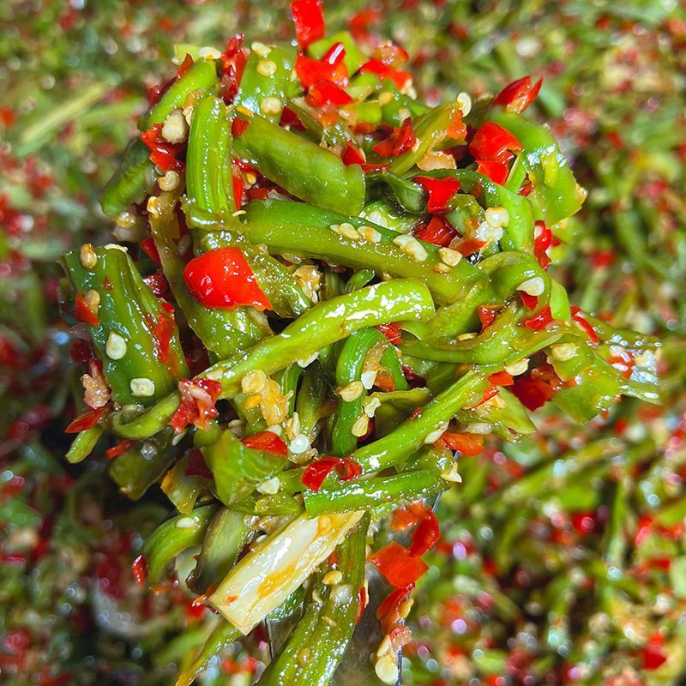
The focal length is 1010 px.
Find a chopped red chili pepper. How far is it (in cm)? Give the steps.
Pixel: (224, 280)
Opposite edges: (187, 264), (271, 304)
Size in pixels = sqrt((271 - 187)^2 + (304 - 264)^2) = 93 px
Physical size: about 1.4 cm
Distance from the camera = focal length * physical size / size in pixels = 1010 * 1.4 / 93 = 15.2 cm
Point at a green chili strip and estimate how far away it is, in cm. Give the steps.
Pixel: (352, 250)
Opposite edges: (247, 213), (473, 283)
Size in pixels = sqrt((473 - 247)^2 + (283 - 213)^2) = 237 px
Physical size: about 3.6 cm
Distance from the camera = focal length * physical size / size in pixels = 1010 * 3.6 / 237 = 15.3 cm
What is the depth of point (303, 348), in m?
0.149
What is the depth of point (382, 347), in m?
0.156
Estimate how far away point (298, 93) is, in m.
0.172
